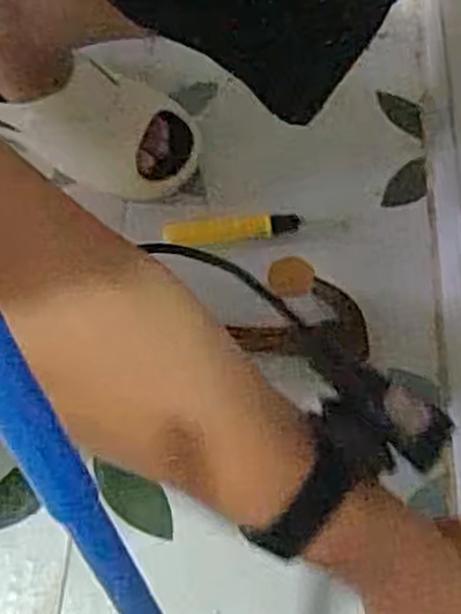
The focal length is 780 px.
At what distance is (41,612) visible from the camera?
0.543 m

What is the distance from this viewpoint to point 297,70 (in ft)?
1.654

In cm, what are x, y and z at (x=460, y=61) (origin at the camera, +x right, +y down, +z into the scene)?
(19.9, -21.3, 65.1)

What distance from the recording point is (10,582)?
21.72 inches

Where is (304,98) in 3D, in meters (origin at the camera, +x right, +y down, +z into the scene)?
(0.050, -0.140, 0.510)

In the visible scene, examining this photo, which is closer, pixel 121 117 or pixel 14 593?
pixel 14 593

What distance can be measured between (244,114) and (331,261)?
160 millimetres

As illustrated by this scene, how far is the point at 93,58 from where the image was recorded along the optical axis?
0.687m

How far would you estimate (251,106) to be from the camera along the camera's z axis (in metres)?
0.715

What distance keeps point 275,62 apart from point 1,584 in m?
0.399

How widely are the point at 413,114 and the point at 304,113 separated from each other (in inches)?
9.49

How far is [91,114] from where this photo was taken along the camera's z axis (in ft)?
2.255

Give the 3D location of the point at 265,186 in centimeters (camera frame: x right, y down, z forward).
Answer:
(3.3, -11.2, 70.5)

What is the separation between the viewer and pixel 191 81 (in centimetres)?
71.0

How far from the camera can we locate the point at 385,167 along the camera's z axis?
69.7 cm

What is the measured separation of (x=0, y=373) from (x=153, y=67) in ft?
1.756

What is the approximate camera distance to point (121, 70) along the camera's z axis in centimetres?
69.6

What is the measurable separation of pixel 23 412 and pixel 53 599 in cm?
35.7

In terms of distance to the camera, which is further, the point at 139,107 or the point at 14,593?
the point at 139,107

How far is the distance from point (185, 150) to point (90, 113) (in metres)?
0.089

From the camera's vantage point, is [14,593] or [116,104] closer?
[14,593]
